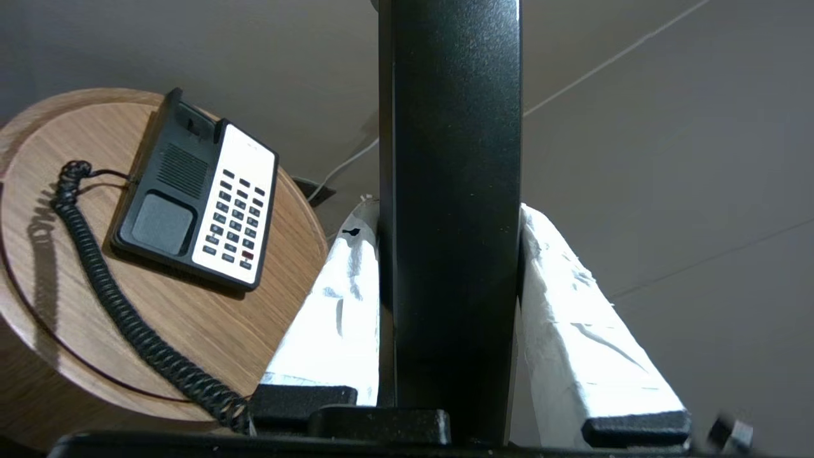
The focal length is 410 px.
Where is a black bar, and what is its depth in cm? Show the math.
Location: (450, 109)
Edge pixels: (380, 221), (518, 221)
Apparent span = 518 − 380 = 138 px
Real span ≈ 3.8 cm
Depth = focal length × real span ÷ apparent span = 410 × 3.8 ÷ 138 = 11.3 cm
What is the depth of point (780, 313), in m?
0.79
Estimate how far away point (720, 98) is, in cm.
87.3
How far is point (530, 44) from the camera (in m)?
0.87
